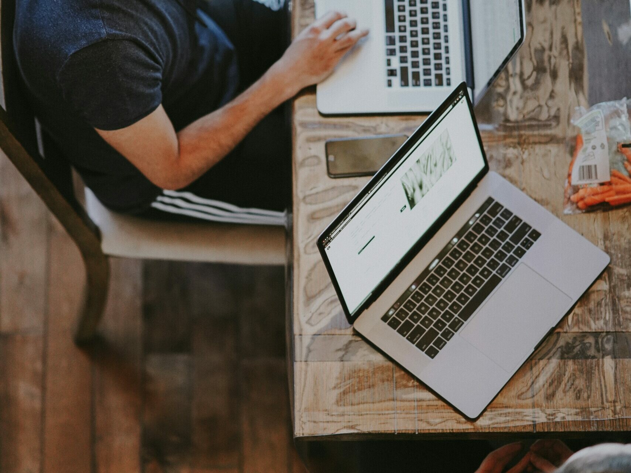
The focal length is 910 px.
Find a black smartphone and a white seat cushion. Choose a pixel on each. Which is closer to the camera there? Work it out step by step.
Black smartphone: at (360, 154), depth ≈ 155.2 cm
White seat cushion: at (186, 238), depth ≈ 176.1 cm
Depths: 155.2 < 176.1
Closer to the camera: black smartphone
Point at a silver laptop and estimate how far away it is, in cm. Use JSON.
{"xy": [453, 261], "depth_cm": 151.3}
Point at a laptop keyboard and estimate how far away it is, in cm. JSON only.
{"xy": [460, 277], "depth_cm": 150.5}
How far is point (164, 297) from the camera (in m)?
2.264
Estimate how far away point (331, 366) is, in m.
1.466
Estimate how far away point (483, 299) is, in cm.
149.3
